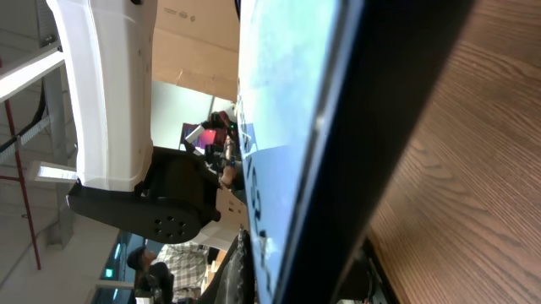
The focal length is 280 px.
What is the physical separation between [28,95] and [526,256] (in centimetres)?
420.3

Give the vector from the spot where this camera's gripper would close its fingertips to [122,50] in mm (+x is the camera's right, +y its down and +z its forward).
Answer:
(-107, -109, 106)

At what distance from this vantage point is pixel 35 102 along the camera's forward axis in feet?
10.54

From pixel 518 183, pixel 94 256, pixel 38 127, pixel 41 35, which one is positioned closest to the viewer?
pixel 518 183

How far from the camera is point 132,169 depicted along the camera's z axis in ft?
0.85

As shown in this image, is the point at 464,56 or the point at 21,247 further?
the point at 21,247

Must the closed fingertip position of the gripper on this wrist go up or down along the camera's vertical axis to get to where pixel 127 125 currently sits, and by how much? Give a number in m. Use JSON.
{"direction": "up", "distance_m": 0.057}

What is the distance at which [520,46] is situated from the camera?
343mm

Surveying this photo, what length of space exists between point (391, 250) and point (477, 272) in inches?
5.59

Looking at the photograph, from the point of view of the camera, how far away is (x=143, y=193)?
27.3 centimetres

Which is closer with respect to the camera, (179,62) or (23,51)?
(179,62)

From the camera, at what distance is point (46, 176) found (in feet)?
10.51

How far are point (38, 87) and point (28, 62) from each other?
0.58 meters

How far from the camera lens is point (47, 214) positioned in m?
3.96

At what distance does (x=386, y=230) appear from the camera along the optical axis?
485mm

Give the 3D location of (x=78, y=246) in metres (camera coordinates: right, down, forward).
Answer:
(-2.992, 1.504, 4.283)

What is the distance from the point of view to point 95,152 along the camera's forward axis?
0.795 ft

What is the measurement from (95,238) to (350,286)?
5105mm

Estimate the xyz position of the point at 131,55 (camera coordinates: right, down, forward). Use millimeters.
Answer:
(-103, -72, 206)

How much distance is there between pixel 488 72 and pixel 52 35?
386.0 centimetres

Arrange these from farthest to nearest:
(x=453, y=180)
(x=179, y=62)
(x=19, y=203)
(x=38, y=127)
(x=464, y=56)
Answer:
(x=19, y=203) > (x=38, y=127) > (x=179, y=62) > (x=464, y=56) > (x=453, y=180)

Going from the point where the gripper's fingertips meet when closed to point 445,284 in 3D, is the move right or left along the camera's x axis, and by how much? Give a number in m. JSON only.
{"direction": "right", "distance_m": 0.239}

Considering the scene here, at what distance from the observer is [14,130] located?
3224 mm

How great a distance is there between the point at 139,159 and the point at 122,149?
0.069 feet

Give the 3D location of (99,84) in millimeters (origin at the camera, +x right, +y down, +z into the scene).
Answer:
(-131, -51, 211)

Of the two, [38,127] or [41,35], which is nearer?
[41,35]

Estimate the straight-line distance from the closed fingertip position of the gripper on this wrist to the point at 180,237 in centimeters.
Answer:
23.1
